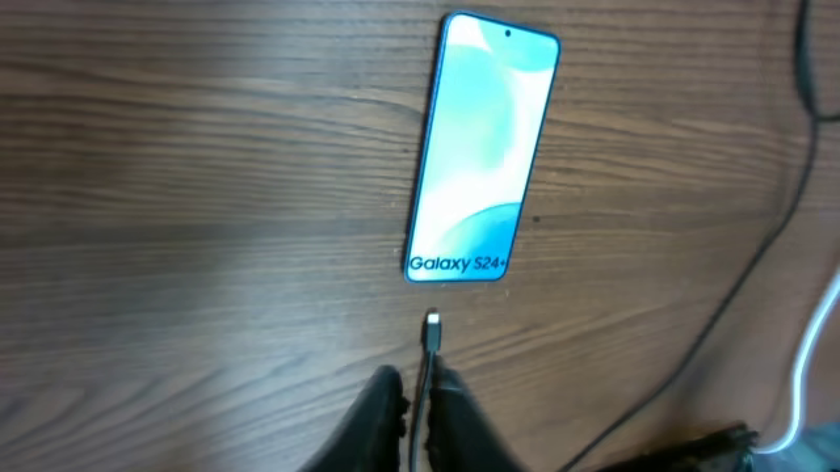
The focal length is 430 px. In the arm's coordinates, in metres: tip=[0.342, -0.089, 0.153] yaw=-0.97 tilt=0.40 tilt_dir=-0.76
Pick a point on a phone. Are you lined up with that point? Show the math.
Phone: pixel (482, 146)
Going straight down, the gripper lands at: (309, 198)
Gap right in the image ≈ 0.100 m
Gap up in the image ≈ 0.025 m
Image right, in the arm's axes = (cos(yaw), sin(yaw)) = (cos(-0.97), sin(-0.97)) = (0.565, -0.825)
Image up, in the arm's axes = (-sin(yaw), cos(yaw)) = (0.825, 0.565)
Move = gap right × image right + gap up × image up = 0.100 × (0.565, -0.825) + 0.025 × (0.825, 0.565) = (0.077, -0.068) m
Target = tip + move = (0.342, -0.089) + (0.077, -0.068) = (0.419, -0.157) m
Distance to move = √(0.077² + (-0.068)²) = 0.103 m
Lined up (within 0.02 m)? 0.103 ≥ 0.02, so no
